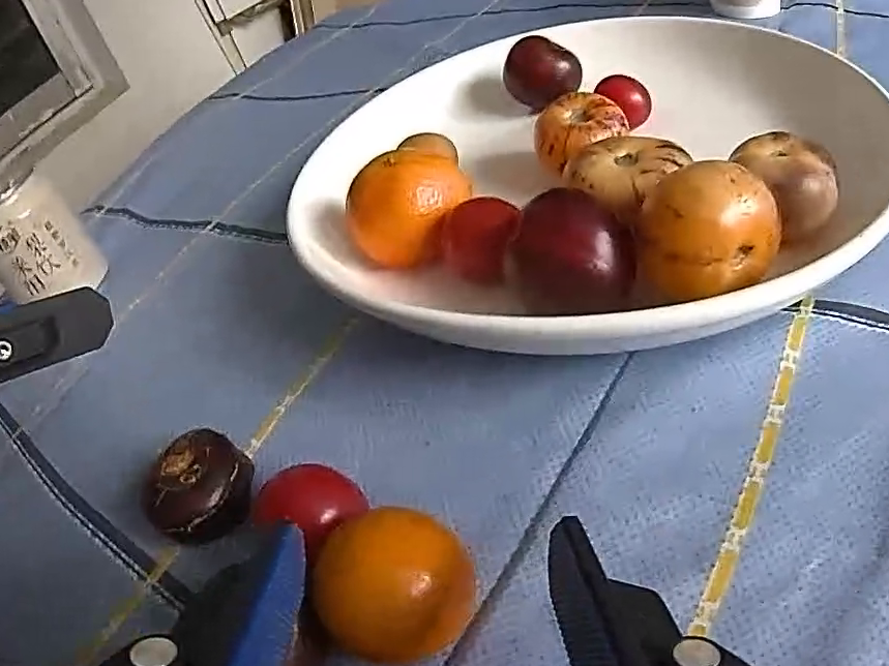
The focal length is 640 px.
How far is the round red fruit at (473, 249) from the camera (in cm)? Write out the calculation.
Actual span ≈ 2.9 cm
Endpoints: (465, 278), (489, 197)
Span in the image = √((489 − 465)² + (278 − 197)²) = 84 px
Distance from the camera = focal length × actual span ÷ span in the image = 640 × 2.9 ÷ 84 = 22.1 cm
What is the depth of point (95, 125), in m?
1.195
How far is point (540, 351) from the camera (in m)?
0.175
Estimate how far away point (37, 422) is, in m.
0.286
